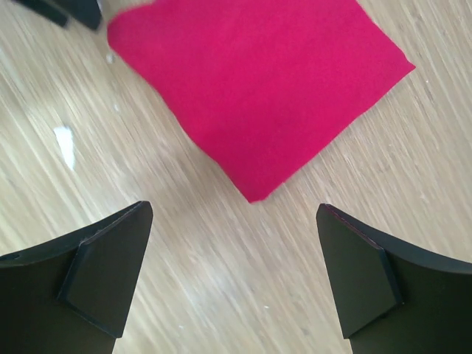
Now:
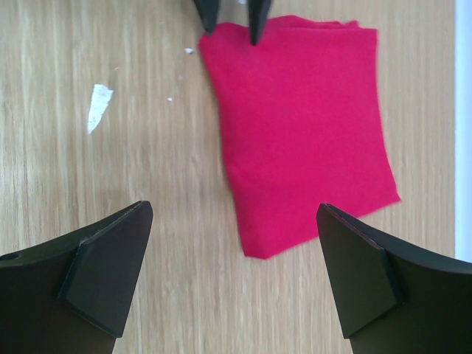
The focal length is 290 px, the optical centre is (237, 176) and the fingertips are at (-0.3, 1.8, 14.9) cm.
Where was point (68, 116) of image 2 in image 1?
[50, 164]
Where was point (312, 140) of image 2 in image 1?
[262, 65]
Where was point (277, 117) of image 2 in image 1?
[211, 66]
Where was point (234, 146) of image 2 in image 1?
[185, 115]
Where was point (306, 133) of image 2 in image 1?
[252, 63]
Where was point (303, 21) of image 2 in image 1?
out of view
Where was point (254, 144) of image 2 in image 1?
[200, 103]
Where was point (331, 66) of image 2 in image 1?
out of view
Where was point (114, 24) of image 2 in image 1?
[43, 77]
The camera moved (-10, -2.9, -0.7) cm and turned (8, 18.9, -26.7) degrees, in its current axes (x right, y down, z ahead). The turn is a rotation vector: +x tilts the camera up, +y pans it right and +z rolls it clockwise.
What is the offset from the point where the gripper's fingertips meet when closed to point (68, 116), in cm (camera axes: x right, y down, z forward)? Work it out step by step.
Same point in image 1: (50, 164)
Lens distortion: small
Without the rotation = (50, 164) rotated by (-8, -18.9, 26.7) degrees = (-92, 71)
Parallax in x = -92 − 68 = -160 px
Pixels from centre = -92 − 237 = -329 px
Depth = (focal length × move right − pixels from centre × move ahead) / parallax = (290 × (-10) − (-329) × (-0.7)) / (-160) = (-2900 − 230.3) / (-160) = -3130.3 / (-160) = 19.6 cm
Right of the camera ≈ -11.6 cm
Down from the camera ≈ -4.1 cm
From the fingertips = (right, down, depth) − fingertips = (-11.6, -4.1, 19.6) − (-0.3, 1.8, 14.9) = (-11.3, -5.9, 4.7) cm
Between the fingers? no
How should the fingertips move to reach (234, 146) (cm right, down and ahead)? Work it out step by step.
Same point in image 1: (185, 115)
Lens distortion: small
Without the rotation = (185, 115) rotated by (-8, -18.9, 26.7) degrees = (111, 110)
Parallax in x = 111 − 234 = -123 px
Pixels from centre = 111 − 237 = -126 px
Depth = (focal length × move right − pixels from centre × move ahead) / parallax = (290 × (-10) − (-126) × (-0.7)) / (-123) = (-2900 − 88.2) / (-123) = -2988.2 / (-123) = 24.3 cm
Right of the camera = (x − centre x) × depth / focal length = (234 − 237) × 24.3 / 290 = -0.3 cm
Down from the camera = (y − centre y) × depth / focal length = (146 − 176) × 24.3 / 290 = -2.5 cm
From the fingertips = (right, down, depth) − fingertips = (-0.3, -2.5, 24.3) − (-0.3, 1.8, 14.9) = (0.0, -4.3, 9.4) cm
Between the fingers? no
